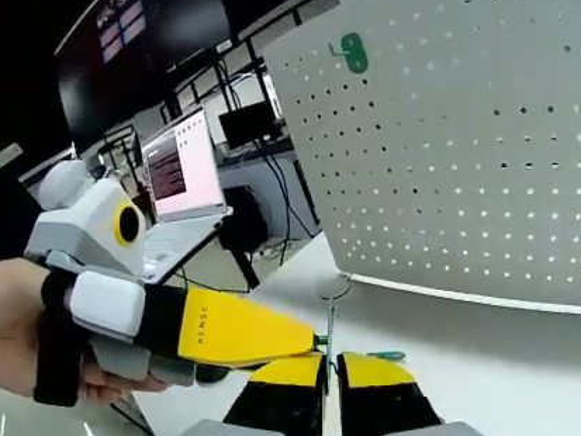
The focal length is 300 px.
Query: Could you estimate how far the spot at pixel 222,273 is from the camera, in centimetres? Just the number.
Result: 251.2
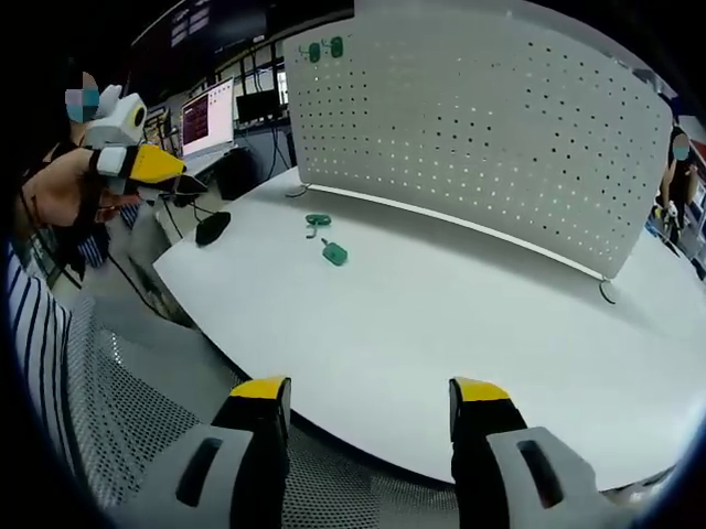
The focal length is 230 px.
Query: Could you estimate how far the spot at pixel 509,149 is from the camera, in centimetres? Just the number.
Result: 26.1
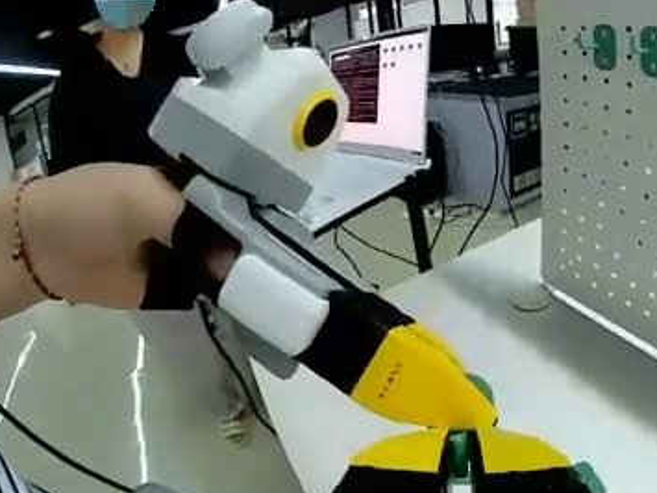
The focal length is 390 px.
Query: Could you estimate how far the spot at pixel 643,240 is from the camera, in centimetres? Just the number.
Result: 28.2
